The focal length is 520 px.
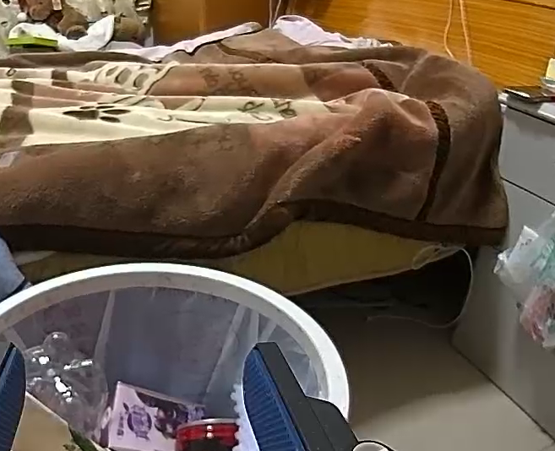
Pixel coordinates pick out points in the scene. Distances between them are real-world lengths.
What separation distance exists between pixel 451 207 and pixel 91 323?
74.9 centimetres

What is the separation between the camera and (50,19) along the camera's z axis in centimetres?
228.6

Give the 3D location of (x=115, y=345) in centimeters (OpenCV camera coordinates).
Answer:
(-12.2, 9.3, 37.9)

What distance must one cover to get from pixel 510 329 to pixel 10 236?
3.010ft

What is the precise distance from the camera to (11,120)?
2.994 ft

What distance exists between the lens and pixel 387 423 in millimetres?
924

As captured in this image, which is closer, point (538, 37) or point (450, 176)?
point (450, 176)

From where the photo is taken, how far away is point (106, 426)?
0.309 meters

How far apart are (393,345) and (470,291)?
211mm

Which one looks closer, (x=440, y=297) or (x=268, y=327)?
(x=268, y=327)

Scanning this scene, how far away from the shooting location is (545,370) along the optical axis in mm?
887

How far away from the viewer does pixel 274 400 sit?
0.334ft

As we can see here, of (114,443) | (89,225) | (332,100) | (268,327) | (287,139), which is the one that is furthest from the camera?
(332,100)

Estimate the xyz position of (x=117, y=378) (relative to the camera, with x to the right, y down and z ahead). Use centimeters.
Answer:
(-12.2, 12.2, 38.5)

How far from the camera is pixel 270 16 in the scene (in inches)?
80.12

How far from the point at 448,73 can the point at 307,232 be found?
0.494 m

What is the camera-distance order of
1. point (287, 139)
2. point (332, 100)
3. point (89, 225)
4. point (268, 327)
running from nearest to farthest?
1. point (268, 327)
2. point (89, 225)
3. point (287, 139)
4. point (332, 100)

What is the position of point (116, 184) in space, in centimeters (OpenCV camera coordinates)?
(-22.1, -5.7, 69.5)

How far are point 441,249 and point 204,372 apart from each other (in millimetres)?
714

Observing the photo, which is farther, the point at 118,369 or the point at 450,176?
the point at 450,176

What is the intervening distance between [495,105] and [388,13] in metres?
0.847

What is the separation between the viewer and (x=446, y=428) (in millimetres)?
918

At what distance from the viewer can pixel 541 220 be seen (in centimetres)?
88.1
